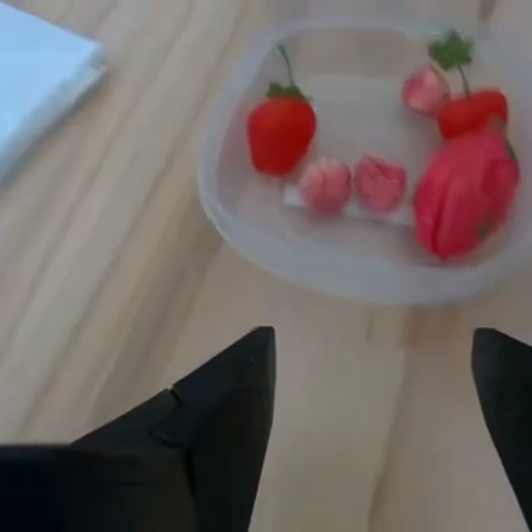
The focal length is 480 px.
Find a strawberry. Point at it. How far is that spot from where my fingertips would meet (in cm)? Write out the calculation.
Where the fingertips would meet: at (375, 354), depth ≈ 11.0 cm
Strawberry: at (281, 132), depth ≈ 25.5 cm
Forward = object depth - fingertip depth = 25.5 - 11.0 = 14.5 cm
Right of the fingertips ≈ -3.7 cm
Down from the fingertips ≈ -9.3 cm
Straight-line distance = √(forward² + right² + down²) = √(14.5² + (-3.7)² + (-9.3)²) = 17.6 cm
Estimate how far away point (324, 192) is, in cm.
25.4
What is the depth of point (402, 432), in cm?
22.6
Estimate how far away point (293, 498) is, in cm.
21.3
